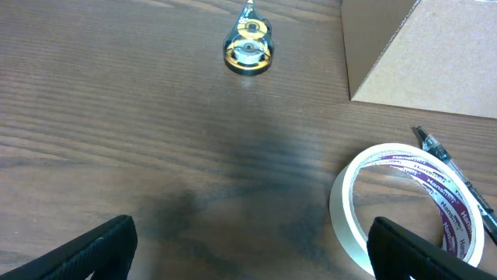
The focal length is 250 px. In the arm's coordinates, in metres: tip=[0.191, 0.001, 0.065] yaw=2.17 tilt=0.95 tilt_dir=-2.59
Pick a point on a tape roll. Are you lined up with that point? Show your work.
Tape roll: at (397, 155)
Where the gripper would land if lowered straight down: (240, 248)
Gap right in the picture ≈ 0.111 m
Gap up in the picture ≈ 0.062 m
Picture right, in the arm's axes = (cos(yaw), sin(yaw)) = (cos(2.17), sin(2.17)) = (-0.564, 0.826)
Picture up, in the arm's axes = (-sin(yaw), cos(yaw)) = (-0.826, -0.564)
Move = gap right × picture right + gap up × picture up = 0.111 × (-0.564, 0.826) + 0.062 × (-0.826, -0.564) = (-0.114, 0.057) m
Goal = tip + move = (0.191, 0.001) + (-0.114, 0.057) = (0.077, 0.058) m
Distance to move = √((-0.114)² + 0.057²) = 0.127 m
Lined up (within 0.02 m)? 0.127 ≥ 0.02, so no
